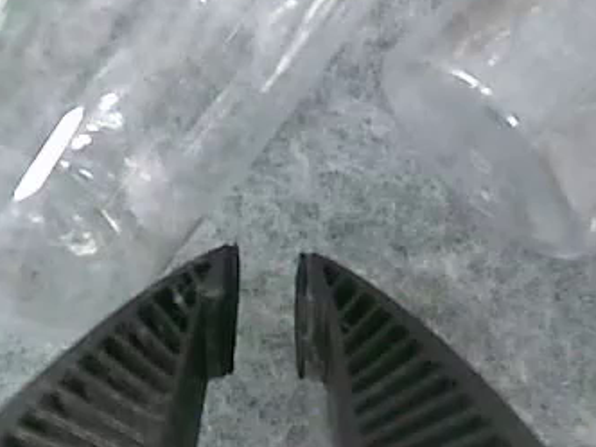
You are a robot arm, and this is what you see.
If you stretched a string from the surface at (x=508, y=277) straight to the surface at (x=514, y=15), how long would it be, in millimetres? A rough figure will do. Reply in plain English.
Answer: Around 47 mm, point to point.
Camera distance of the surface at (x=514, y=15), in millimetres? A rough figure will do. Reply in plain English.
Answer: The depth is 142 mm.
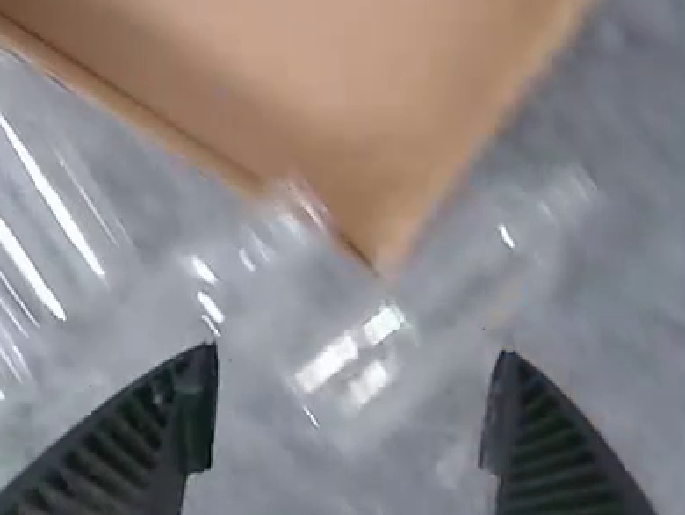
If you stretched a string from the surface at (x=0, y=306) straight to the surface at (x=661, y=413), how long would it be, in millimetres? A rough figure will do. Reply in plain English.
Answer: Around 228 mm, point to point.
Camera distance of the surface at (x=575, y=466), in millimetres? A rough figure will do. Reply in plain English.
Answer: The depth is 103 mm.
